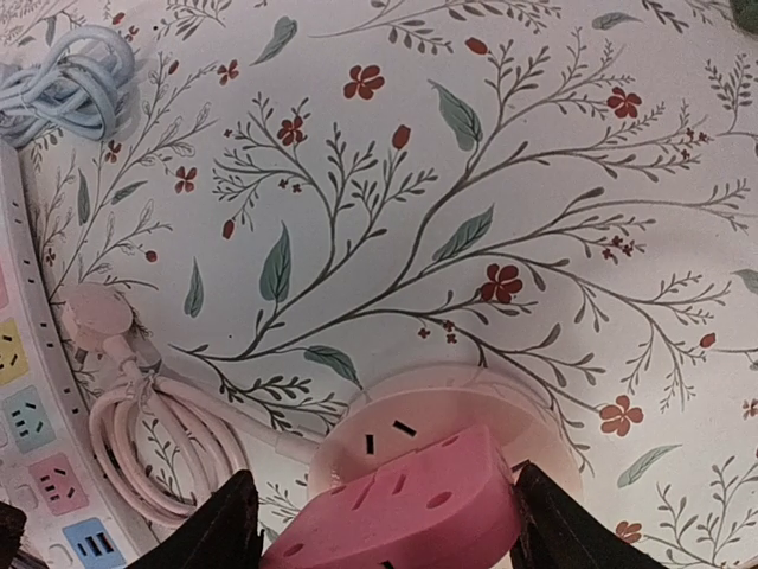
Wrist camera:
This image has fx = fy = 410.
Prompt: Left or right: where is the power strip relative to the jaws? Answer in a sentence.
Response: With respect to the fingers, the power strip is located on the left.

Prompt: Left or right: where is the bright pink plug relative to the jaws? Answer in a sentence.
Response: With respect to the fingers, the bright pink plug is located on the right.

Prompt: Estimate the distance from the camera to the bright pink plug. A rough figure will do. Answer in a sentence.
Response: The bright pink plug appears at a camera distance of 7 cm.

